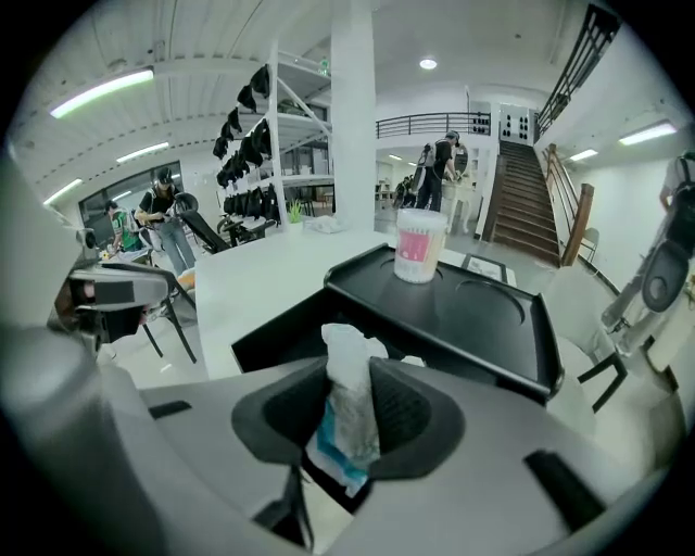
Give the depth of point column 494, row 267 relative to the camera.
About 343mm.
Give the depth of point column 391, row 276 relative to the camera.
About 200mm.
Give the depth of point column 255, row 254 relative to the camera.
About 474mm.
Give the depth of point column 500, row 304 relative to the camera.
About 145mm.
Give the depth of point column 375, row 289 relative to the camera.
About 179mm.
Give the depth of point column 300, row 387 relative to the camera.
About 70mm.
